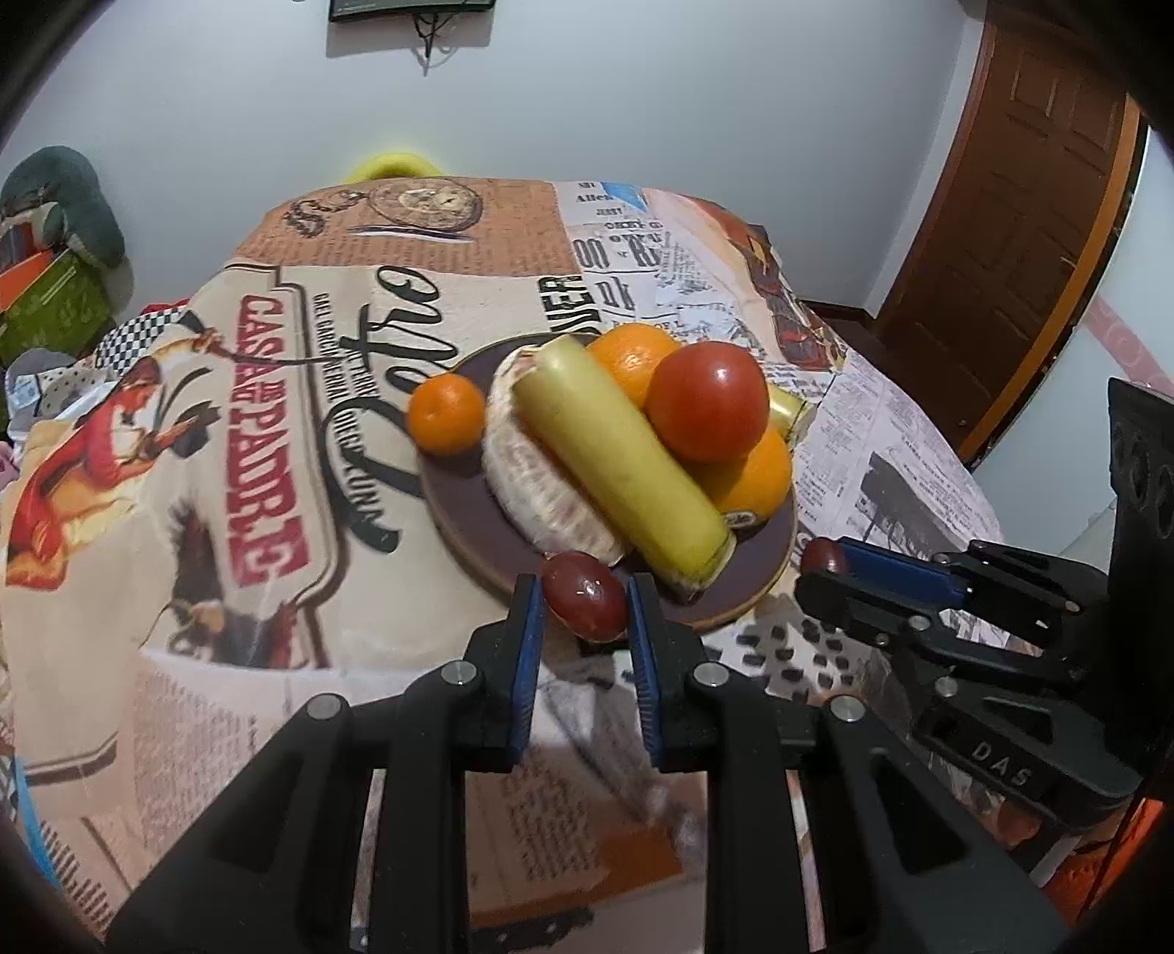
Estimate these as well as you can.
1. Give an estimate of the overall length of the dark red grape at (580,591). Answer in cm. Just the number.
2.8
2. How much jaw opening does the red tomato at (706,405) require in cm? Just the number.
4.5
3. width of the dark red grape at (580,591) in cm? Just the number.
1.8
